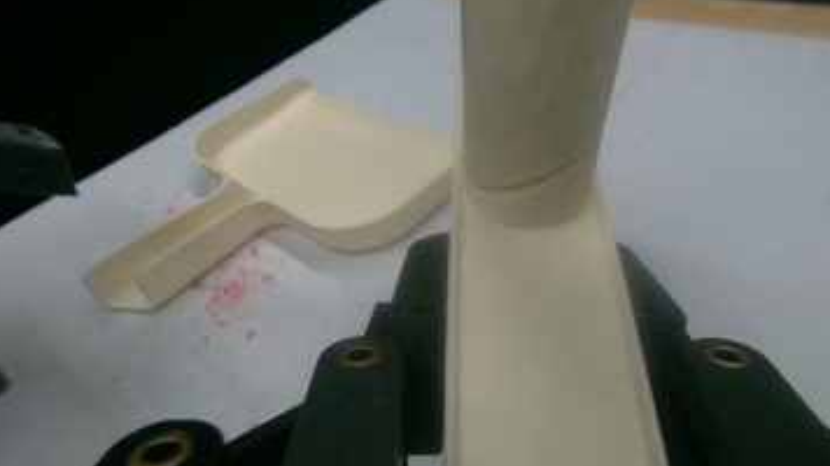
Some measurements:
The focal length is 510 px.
Does the handle located at column 148, row 271 have a width larger than 10 mm? Return a boolean. True
distance camera the handle located at column 148, row 271
Roughly is fine. Its depth is about 229 mm.
how big is the handle located at column 148, row 271 lengthwise
Roughly is fine. around 85 mm
